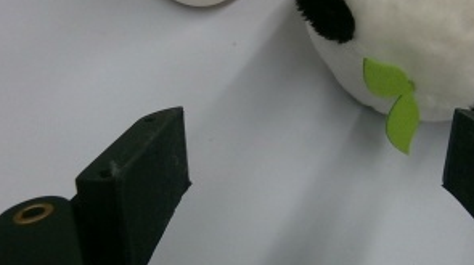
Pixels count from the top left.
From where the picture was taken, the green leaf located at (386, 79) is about 16 centimeters away.
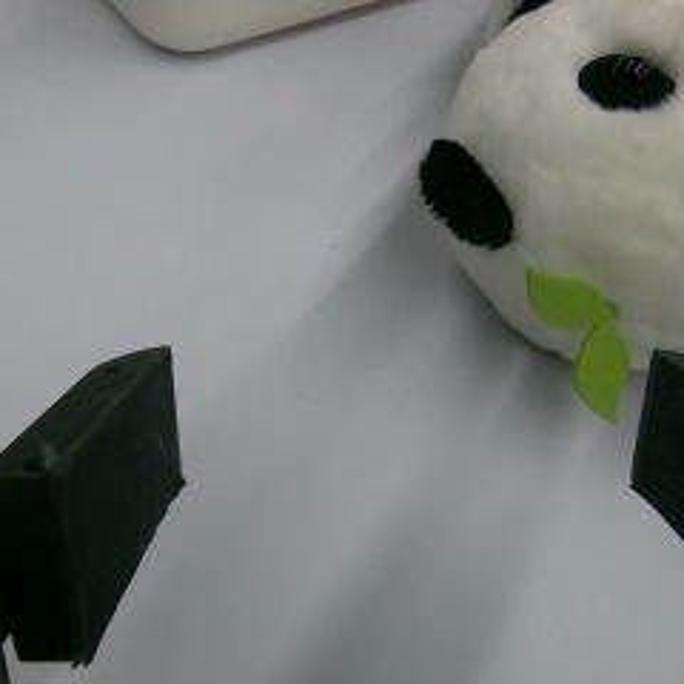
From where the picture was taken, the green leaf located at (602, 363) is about 19 centimeters away.
